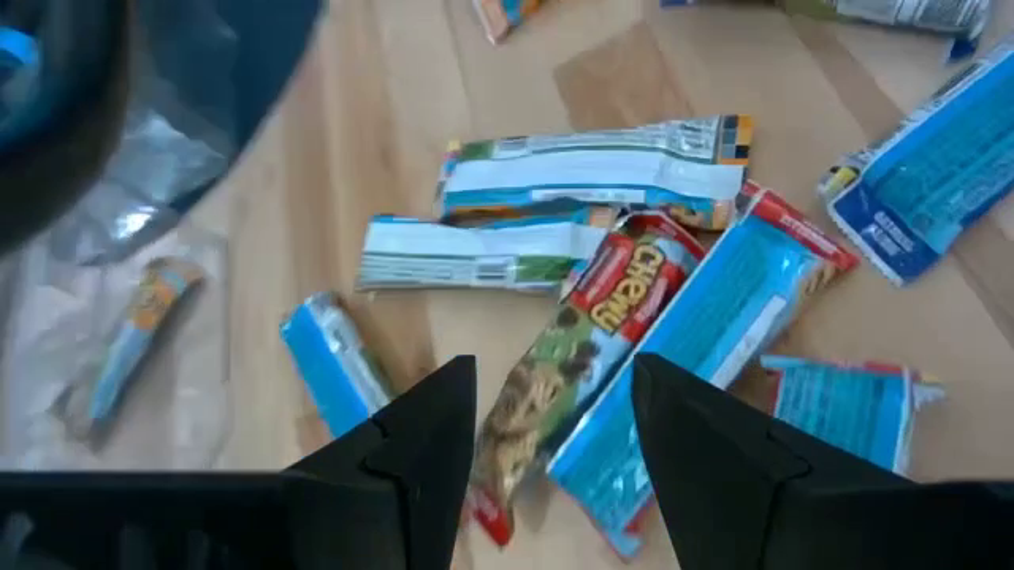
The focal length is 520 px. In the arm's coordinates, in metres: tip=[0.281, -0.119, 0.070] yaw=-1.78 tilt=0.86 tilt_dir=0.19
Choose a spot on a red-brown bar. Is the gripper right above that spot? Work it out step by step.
Red-brown bar: pixel (579, 357)
Where the gripper would land: (624, 423)
Error right in the image ≈ -0.014 m
Error up in the image ≈ 0.024 m
Image right, in the arm's axes = (cos(yaw), sin(yaw)) = (cos(-1.78), sin(-1.78)) = (-0.208, -0.978)
Image up, in the arm's axes = (-sin(yaw), cos(yaw)) = (0.978, -0.208)
Move = error right × image right + error up × image up = -0.014 × (-0.208, -0.978) + 0.024 × (0.978, -0.208) = (0.026, 0.009) m
Target = tip + move = (0.281, -0.119) + (0.026, 0.009) = (0.307, -0.110) m
Distance to move = √(0.026² + 0.009²) = 0.028 m
Lined up (within 0.02 m)? 0.028 ≥ 0.02, so no
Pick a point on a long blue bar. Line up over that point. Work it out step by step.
Long blue bar: pixel (712, 357)
Where the gripper would land: (624, 423)
Error right in the image ≈ 0.028 m
Error up in the image ≈ 0.017 m
Image right, in the arm's axes = (cos(yaw), sin(yaw)) = (cos(-1.78), sin(-1.78)) = (-0.208, -0.978)
Image up, in the arm's axes = (-sin(yaw), cos(yaw)) = (0.978, -0.208)
Move = error right × image right + error up × image up = 0.028 × (-0.208, -0.978) + 0.017 × (0.978, -0.208) = (0.011, -0.031) m
Target = tip + move = (0.281, -0.119) + (0.011, -0.031) = (0.292, -0.150) m
Distance to move = √(0.011² + (-0.031)²) = 0.033 m
Already lined up (within 0.02 m)? 0.033 ≥ 0.02, so no
